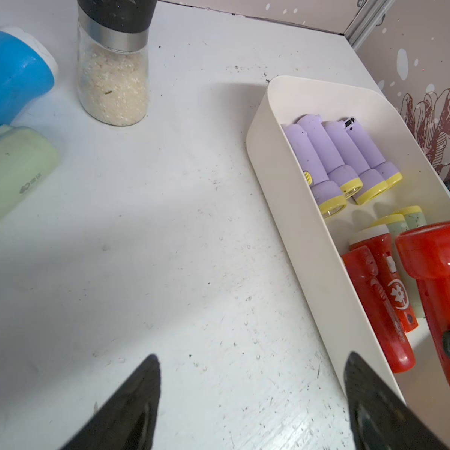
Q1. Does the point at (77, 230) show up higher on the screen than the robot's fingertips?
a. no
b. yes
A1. b

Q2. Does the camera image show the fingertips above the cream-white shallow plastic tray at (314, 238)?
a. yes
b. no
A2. b

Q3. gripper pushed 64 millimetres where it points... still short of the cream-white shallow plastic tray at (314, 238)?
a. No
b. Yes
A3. b

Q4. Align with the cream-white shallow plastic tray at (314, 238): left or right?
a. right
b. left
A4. a

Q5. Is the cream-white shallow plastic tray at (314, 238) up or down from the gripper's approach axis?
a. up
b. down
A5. b

